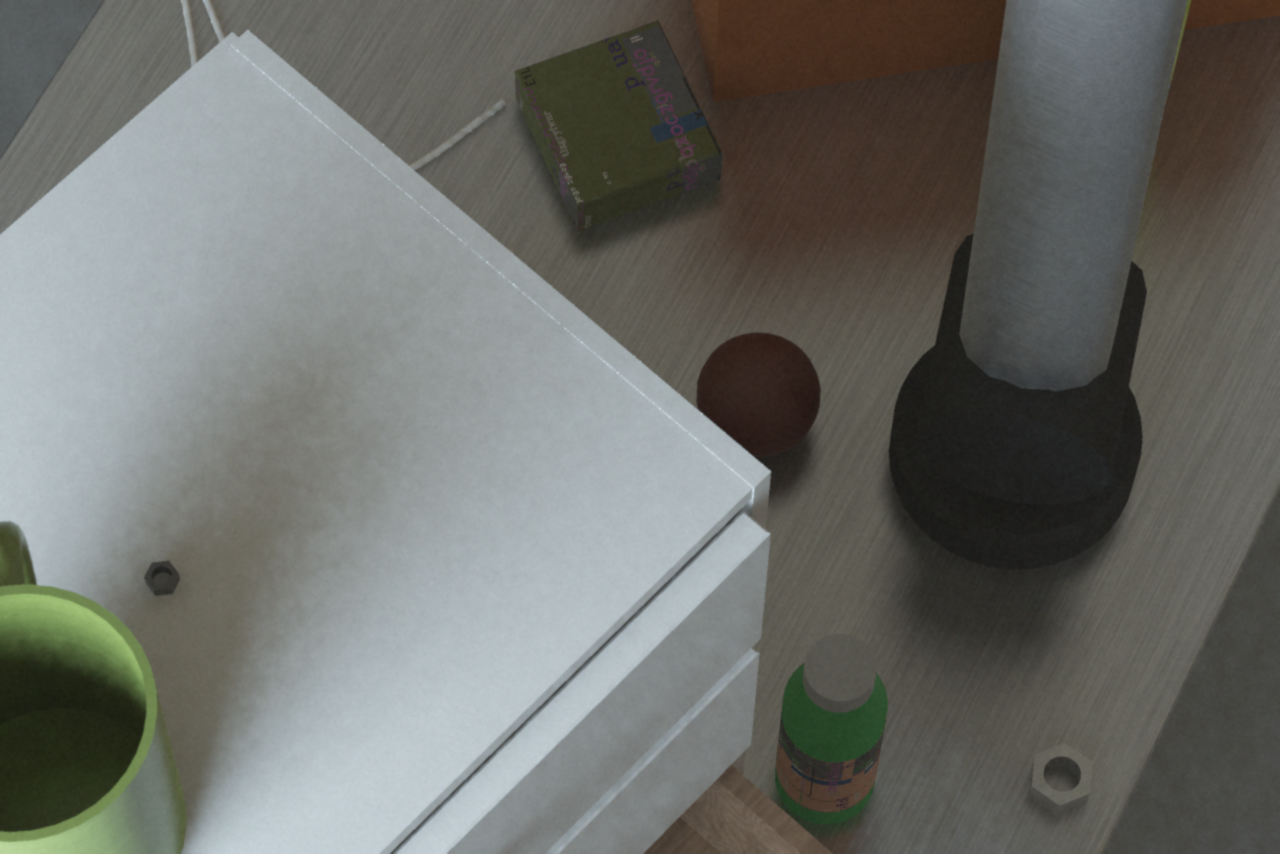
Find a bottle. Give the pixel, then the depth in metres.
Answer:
(831, 731), 1.732 metres

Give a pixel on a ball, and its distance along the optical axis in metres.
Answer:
(760, 392), 1.851 metres

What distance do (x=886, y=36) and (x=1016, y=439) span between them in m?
0.265

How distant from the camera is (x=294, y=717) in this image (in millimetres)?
1291

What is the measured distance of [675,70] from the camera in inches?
76.94

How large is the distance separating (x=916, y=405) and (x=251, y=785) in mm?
650

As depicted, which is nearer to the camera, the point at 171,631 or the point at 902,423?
the point at 171,631

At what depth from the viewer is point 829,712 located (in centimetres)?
172.4

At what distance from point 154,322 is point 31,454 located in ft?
0.198

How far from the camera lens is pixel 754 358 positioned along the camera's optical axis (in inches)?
73.09

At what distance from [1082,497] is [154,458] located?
1.948 feet

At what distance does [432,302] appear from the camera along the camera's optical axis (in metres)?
1.354

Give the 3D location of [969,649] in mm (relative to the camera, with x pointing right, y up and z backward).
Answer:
(148, -100, -1858)

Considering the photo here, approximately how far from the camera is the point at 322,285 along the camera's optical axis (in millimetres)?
1356

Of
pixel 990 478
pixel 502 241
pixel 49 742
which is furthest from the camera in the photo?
pixel 502 241

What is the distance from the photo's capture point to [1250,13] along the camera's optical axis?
199.5cm

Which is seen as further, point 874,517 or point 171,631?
point 874,517

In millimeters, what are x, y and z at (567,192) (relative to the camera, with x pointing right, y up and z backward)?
(-34, 110, -1935)

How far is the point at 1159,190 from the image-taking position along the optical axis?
1960 millimetres
